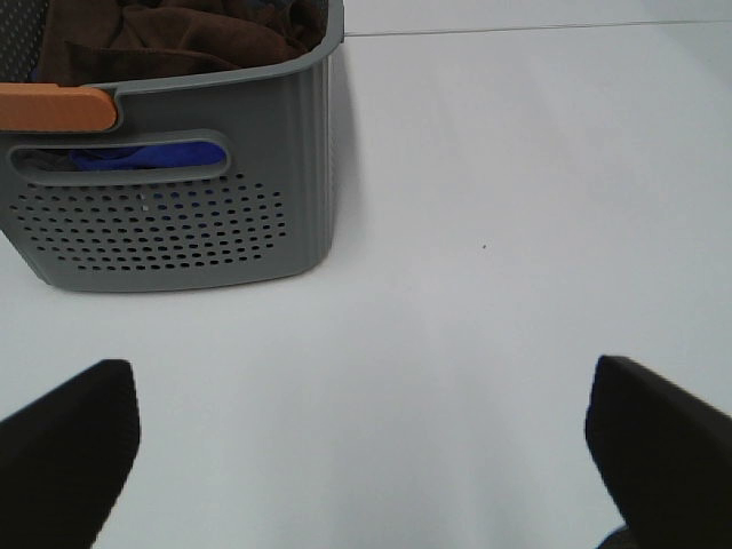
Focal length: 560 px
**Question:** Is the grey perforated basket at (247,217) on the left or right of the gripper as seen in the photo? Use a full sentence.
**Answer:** With respect to the fingers, the grey perforated basket at (247,217) is located on the left.

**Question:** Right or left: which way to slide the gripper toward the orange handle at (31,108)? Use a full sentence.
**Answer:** With the gripper as reference, the orange handle at (31,108) sits to the left.

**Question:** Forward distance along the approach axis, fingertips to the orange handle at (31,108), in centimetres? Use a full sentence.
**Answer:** Moving straight along its axis, the tool tip reaches the level of the orange handle at (31,108) after 20 cm.

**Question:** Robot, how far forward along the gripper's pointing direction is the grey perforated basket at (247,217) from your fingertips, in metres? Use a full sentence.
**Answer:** To be level with the grey perforated basket at (247,217), the gripper must still advance 0.27 m.

